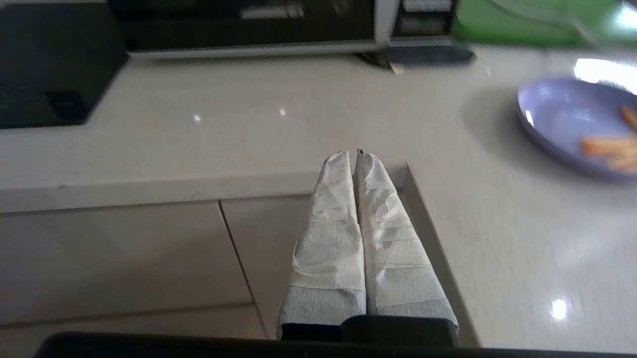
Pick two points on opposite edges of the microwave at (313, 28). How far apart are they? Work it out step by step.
Actual size ~ 47.6 cm
Edge pixels: (120, 28), (448, 28)
Size in the image = 448 - 120 = 328 px
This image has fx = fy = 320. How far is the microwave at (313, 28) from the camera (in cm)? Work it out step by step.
Distance = focal length * actual size / size in the image = 320 * 47.6 / 328 = 46.4 cm
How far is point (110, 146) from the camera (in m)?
0.379
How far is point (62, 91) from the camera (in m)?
0.449
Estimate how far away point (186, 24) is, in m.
0.442
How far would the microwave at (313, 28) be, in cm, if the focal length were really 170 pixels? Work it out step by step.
Distance = focal length * actual size / size in the image = 170 * 47.6 / 328 = 24.7 cm
